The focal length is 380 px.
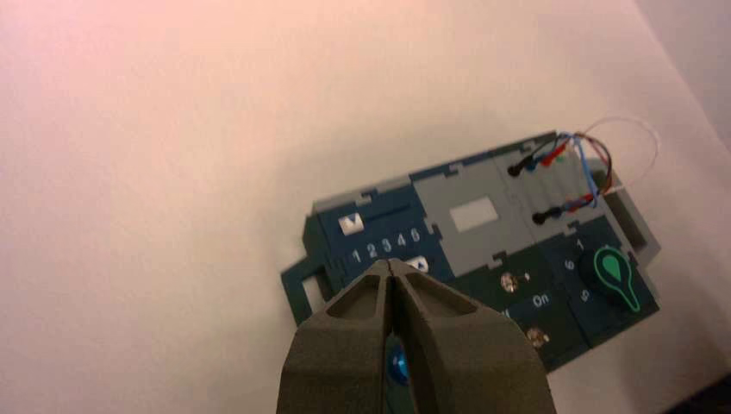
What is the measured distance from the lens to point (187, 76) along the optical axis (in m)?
0.45

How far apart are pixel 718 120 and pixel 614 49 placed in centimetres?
20.2

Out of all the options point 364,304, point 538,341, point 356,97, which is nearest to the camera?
point 364,304

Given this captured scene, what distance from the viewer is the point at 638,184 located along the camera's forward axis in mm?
533

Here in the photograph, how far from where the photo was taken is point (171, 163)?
16.26 inches

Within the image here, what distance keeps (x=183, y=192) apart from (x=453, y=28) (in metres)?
0.45

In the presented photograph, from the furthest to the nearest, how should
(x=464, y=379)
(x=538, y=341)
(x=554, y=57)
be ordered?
(x=554, y=57) → (x=538, y=341) → (x=464, y=379)

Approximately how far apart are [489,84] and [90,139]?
19.88 inches

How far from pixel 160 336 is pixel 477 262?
315 mm

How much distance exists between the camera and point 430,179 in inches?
14.87

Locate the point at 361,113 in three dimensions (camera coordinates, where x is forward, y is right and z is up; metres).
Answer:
(0.478, -0.004, 0.124)

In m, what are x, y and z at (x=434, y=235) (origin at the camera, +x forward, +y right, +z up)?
(0.358, 0.066, -0.024)

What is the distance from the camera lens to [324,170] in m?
0.44

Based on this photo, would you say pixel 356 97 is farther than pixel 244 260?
Yes

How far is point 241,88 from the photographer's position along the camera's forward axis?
1.503ft

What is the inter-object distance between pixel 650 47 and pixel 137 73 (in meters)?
0.80

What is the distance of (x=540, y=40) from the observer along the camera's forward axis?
0.59 m

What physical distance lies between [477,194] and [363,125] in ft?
0.57

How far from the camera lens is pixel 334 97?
0.48 m

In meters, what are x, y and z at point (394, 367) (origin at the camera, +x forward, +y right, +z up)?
(0.305, 0.024, -0.129)

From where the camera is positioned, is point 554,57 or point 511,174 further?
point 554,57

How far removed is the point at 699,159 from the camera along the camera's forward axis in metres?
0.58

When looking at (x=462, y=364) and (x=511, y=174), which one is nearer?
(x=462, y=364)
